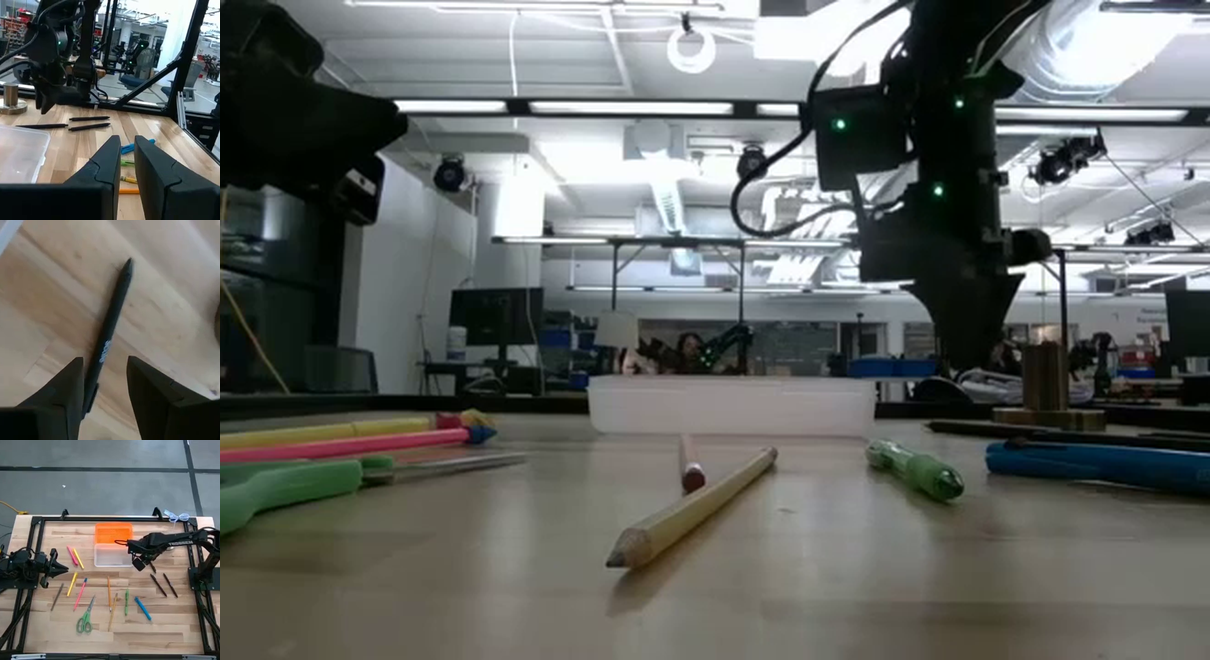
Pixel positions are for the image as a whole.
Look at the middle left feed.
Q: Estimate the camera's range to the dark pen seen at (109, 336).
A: 0.161 meters.
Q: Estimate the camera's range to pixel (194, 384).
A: 0.208 meters.
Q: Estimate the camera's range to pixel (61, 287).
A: 0.144 meters.
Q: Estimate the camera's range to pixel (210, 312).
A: 0.192 meters.
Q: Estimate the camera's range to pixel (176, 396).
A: 0.065 meters.
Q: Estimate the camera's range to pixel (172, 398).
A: 0.063 meters.
